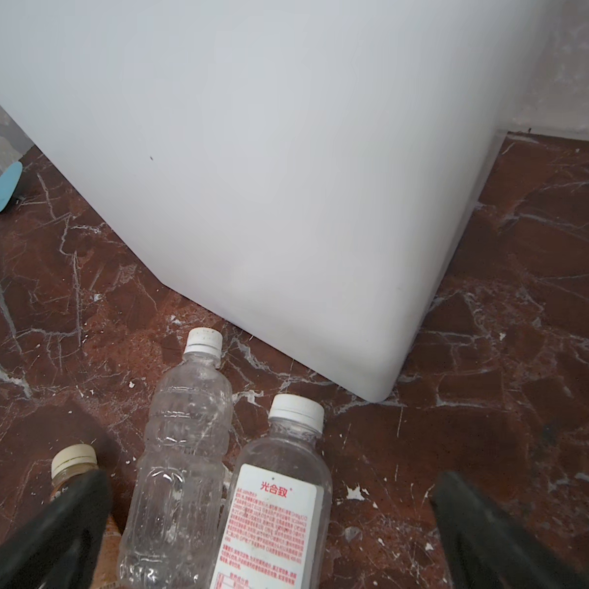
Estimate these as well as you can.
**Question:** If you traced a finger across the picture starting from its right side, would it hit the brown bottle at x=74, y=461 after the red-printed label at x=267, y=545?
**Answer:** yes

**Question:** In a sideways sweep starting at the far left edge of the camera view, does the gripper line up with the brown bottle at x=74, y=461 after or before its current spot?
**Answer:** before

